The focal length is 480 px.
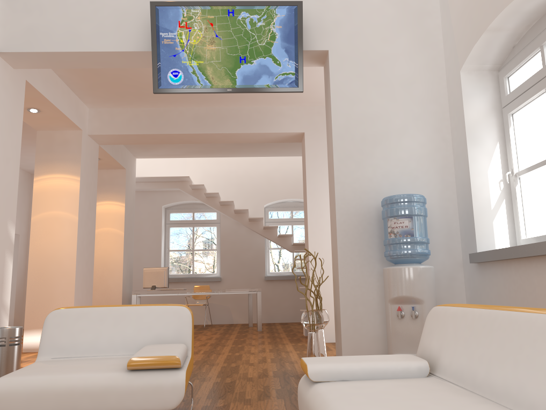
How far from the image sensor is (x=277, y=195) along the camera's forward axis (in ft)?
35.6

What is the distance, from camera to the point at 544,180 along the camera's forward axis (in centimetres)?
410

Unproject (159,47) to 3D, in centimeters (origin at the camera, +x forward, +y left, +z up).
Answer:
(436, 104, 144)

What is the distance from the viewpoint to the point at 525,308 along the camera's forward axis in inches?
64.8

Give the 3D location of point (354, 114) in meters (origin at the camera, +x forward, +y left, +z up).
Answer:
(4.47, -0.76, 0.85)

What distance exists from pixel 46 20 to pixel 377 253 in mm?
3809

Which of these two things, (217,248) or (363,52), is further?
(217,248)

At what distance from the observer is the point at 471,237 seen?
4086 mm

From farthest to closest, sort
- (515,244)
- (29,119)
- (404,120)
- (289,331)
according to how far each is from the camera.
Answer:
1. (289,331)
2. (29,119)
3. (404,120)
4. (515,244)

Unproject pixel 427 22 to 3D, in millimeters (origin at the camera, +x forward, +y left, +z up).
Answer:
(4660, -1513, 1786)

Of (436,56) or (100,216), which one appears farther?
(100,216)

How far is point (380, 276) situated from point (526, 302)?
48.8 inches

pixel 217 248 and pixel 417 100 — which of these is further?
pixel 217 248

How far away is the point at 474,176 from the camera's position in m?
4.09

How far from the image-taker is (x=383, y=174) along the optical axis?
4380mm

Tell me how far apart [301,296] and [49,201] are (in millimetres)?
5795

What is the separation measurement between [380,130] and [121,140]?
4.29 metres

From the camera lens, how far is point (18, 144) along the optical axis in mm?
4889

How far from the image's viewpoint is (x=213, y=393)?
350cm

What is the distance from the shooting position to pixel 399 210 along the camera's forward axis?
3900 mm

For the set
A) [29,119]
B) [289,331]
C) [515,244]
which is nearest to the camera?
[515,244]

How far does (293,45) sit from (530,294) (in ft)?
9.34

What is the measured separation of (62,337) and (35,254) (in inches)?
156
